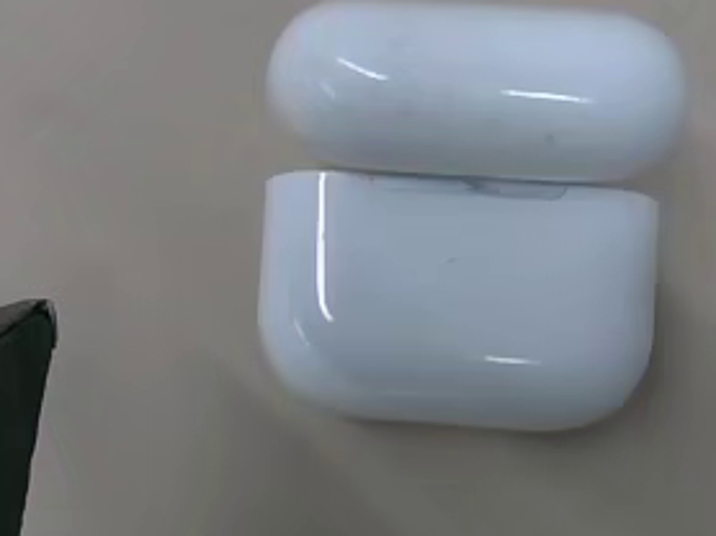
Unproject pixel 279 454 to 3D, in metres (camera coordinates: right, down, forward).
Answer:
(-0.010, 0.023, 0.126)

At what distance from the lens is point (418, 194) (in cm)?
11.6

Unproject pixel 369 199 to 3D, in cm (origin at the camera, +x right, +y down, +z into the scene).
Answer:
(0.1, -0.8, 11.6)

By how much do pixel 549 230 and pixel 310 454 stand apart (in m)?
0.04

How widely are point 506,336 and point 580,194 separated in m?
0.02

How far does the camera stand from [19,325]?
92 mm

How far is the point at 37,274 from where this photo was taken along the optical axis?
0.435ft

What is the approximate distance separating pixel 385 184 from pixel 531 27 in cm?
2.4

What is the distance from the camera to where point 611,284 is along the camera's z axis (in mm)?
115

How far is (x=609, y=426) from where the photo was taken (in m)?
0.13

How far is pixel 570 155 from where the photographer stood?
0.11 m

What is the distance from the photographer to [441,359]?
4.45 inches

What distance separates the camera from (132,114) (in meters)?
0.14

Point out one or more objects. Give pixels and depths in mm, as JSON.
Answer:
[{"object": "white case", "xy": [462, 212], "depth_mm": 115}]
